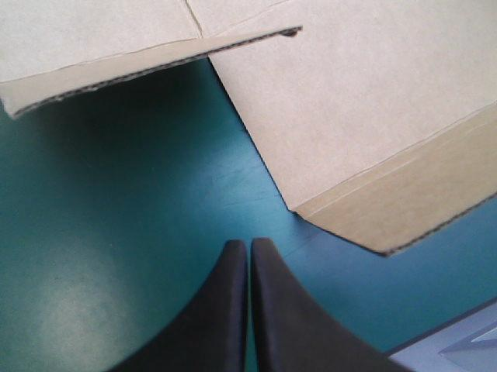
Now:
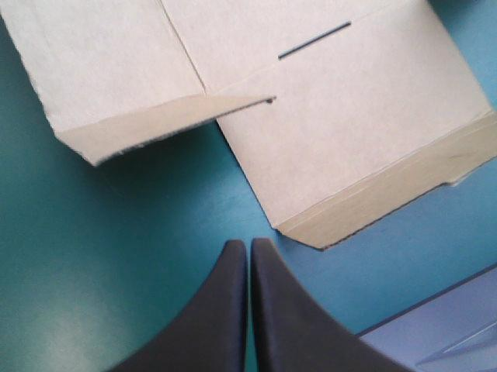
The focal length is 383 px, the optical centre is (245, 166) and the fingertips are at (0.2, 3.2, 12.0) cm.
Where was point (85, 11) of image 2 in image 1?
out of view
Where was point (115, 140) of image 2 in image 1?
[60, 85]
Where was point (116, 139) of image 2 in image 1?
[63, 83]
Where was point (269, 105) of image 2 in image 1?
[287, 42]
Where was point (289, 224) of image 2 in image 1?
[311, 206]
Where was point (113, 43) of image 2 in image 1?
out of view
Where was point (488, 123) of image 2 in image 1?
out of view
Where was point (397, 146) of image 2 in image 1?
[451, 106]
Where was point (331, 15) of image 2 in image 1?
out of view
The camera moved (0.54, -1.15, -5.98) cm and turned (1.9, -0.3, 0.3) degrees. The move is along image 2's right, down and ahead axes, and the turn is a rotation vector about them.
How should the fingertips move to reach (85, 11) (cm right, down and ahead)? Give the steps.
Same point in image 1: out of view, so can't triangulate
Estimated depth ≈ 27.2 cm
Right of the camera ≈ -11.2 cm
Down from the camera ≈ -10.9 cm
From the fingertips = (right, down, depth) − fingertips = (-11.2, -10.9, 27.2) − (0.2, 3.2, 12.0) = (-11.4, -14.1, 15.2) cm
Between the fingers? no
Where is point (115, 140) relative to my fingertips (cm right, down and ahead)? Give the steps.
Same point in image 1: (60, 85)
Lens distortion: small
Corrected for the turn = (60, 85) rotated by (-1.9, 0.3, -0.3) degrees = (63, 99)
Shift in x = 63 − 115 = -52 px
Pixels from centre = 63 − 245 = -182 px
Depth = (focal length × move right − pixels from centre × move ahead) ÷ shift = (383 × 0.54 − (-182) × (-5.98)) ÷ (-52) = (206.82 − 1088.36) ÷ (-52) = -881.54 ÷ (-52) = 17.0 cm
Right of the camera = (x − centre x) × depth ÷ focal length = (115 − 245) × 17.0 ÷ 383 = -5.8 cm
Down from the camera = (y − centre y) × depth ÷ focal length = (140 − 166) × 17.0 ÷ 383 = -1.2 cm
From the fingertips = (right, down, depth) − fingertips = (-5.8, -1.2, 17.0) − (0.2, 3.2, 12.0) = (-6.0, -4.4, 5.0) cm
Between the fingers? no
